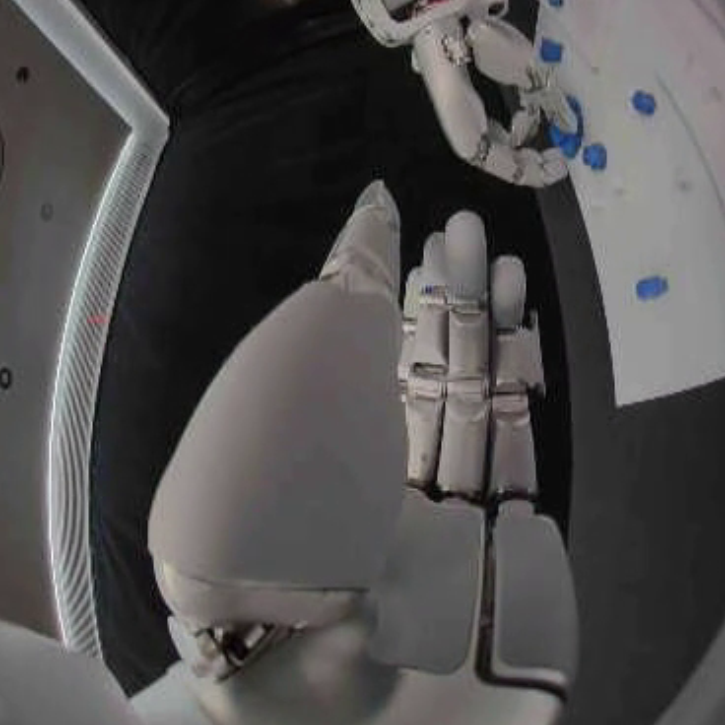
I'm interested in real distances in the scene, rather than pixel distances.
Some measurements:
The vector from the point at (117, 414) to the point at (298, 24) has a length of 179 centimeters.
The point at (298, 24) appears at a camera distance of 85 centimeters.
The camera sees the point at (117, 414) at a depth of 95 centimeters.
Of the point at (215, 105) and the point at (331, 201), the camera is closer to the point at (331, 201).
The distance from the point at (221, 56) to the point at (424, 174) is 136 centimeters.
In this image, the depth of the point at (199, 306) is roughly 86 centimeters.
